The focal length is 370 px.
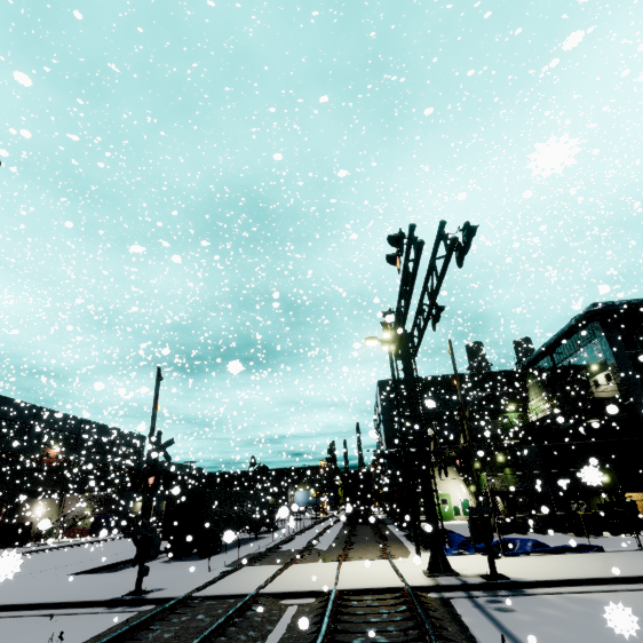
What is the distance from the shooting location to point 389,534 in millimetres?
25705

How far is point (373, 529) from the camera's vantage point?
3054 centimetres

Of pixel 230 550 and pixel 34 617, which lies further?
pixel 230 550

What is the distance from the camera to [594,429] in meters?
27.6

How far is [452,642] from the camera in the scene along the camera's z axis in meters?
6.97

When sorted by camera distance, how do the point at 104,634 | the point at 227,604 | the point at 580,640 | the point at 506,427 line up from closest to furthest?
the point at 580,640 < the point at 104,634 < the point at 227,604 < the point at 506,427

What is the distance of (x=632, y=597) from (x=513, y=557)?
536 cm

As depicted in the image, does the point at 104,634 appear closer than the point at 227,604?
Yes

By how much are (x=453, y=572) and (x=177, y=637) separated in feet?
27.8

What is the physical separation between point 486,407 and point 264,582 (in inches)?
1404

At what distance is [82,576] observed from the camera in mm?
16218

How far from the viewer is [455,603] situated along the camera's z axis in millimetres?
9710

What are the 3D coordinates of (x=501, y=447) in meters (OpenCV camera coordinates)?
(18.80, 13.21, 37.70)

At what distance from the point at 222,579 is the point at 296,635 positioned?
22.6ft

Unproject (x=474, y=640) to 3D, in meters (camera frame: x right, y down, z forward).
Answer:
(3.06, 6.36, 7.20)

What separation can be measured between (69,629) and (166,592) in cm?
294

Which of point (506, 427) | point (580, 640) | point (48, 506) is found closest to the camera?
point (580, 640)

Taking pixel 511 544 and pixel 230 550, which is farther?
pixel 230 550

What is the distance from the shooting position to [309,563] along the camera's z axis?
51.7 ft

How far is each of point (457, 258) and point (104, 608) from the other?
14768 mm

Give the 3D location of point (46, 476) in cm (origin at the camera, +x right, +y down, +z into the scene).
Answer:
(-3437, 1949, 4618)

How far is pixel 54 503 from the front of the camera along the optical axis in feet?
154

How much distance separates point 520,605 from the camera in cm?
917
